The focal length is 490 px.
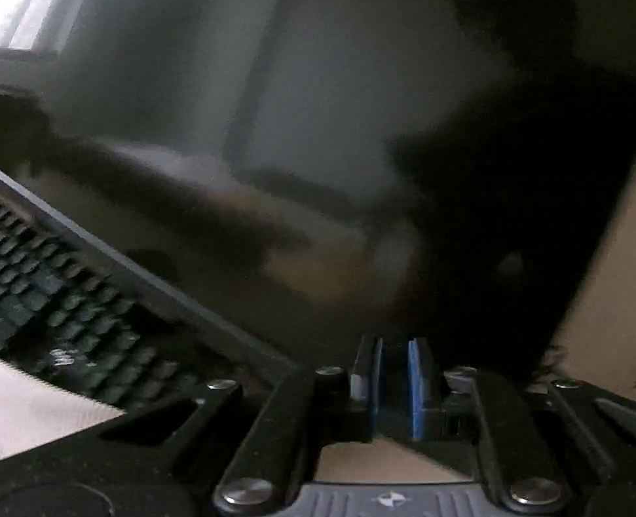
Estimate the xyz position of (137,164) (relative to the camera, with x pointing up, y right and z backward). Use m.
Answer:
(0.051, -0.104, -0.262)

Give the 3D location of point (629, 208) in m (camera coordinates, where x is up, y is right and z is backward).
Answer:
(0.038, 0.246, -0.331)

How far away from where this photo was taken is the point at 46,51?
27.6cm

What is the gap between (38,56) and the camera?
28.0cm

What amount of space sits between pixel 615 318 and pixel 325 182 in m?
0.301

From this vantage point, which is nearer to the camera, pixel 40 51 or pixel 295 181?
pixel 295 181

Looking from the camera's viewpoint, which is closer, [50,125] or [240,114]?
[240,114]

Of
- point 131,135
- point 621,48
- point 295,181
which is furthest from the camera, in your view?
point 131,135

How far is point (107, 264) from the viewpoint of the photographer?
29.6cm

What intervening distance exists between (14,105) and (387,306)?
30.7 centimetres

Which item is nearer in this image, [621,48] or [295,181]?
[621,48]

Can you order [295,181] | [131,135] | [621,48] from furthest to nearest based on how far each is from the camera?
[131,135], [295,181], [621,48]

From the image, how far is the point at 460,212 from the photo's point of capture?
0.195 m

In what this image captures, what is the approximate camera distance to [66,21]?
0.858ft

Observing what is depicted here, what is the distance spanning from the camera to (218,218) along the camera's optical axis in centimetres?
24.7

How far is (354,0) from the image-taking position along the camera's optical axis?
18.9 centimetres

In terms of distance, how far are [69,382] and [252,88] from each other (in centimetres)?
22.5

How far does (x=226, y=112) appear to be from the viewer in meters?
0.229

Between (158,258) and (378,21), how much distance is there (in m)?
0.176

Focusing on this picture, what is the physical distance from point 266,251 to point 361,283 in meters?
0.050

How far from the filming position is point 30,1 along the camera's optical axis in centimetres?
27.4

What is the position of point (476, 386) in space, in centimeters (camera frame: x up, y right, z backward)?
(-2.5, 3.0, -8.8)

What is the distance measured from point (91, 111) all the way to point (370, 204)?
0.609 ft
